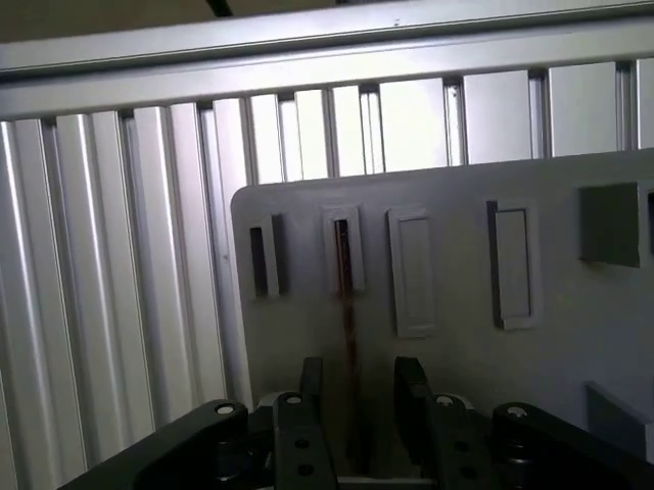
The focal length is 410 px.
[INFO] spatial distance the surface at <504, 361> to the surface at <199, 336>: 5.9 inches.
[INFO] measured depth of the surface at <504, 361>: 7.5 inches.
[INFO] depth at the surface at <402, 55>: 7.4 inches.
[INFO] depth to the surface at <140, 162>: 7.9 inches.
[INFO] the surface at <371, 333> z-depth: 7.6 inches.
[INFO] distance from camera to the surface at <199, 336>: 8.1 inches.
